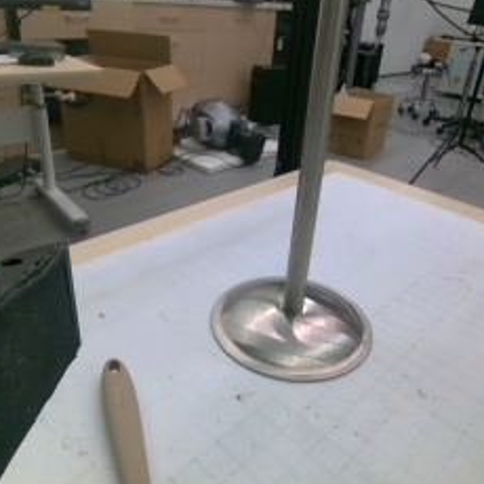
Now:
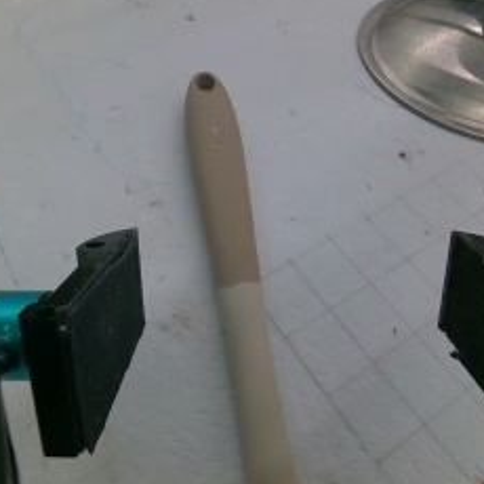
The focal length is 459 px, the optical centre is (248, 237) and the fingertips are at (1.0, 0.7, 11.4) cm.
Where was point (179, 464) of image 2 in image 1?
out of view
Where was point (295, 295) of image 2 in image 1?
out of view
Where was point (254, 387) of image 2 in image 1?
out of view
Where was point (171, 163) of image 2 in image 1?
[92, 422]
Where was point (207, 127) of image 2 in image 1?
[115, 398]
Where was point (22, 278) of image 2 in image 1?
out of view
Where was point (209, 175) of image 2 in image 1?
[118, 430]
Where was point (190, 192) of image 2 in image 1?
[106, 441]
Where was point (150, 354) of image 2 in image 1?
out of view
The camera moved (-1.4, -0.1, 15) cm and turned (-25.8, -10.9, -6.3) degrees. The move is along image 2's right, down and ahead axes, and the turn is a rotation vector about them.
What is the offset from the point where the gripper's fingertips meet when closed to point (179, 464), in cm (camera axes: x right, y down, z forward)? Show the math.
Same point in image 1: out of view, so can't triangulate
Depth ≈ 13.4 cm
Right of the camera = (x - centre x) * depth / focal length = (179 - 248) * 13.4 / 459 = -2.0 cm
Down from the camera = (y - centre y) * depth / focal length = (464 - 237) * 13.4 / 459 = 6.6 cm
Offset = (right, down, depth) - fingertips = (-2.0, 6.6, 13.4) - (1.0, 0.7, 11.4) = (-3.0, 5.9, 2.0) cm
Between the fingers? no
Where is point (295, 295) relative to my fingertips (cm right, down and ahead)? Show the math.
Same point in image 1: out of view, so can't triangulate
Depth ≈ 16.8 cm
Right of the camera = (x - centre x) * depth / focal length = (295 - 248) * 16.8 / 459 = 1.7 cm
Down from the camera = (y - centre y) * depth / focal length = (295 - 237) * 16.8 / 459 = 2.1 cm
Offset = (right, down, depth) - fingertips = (1.7, 2.1, 16.8) - (1.0, 0.7, 11.4) = (0.7, 1.4, 5.4) cm
Between the fingers? no
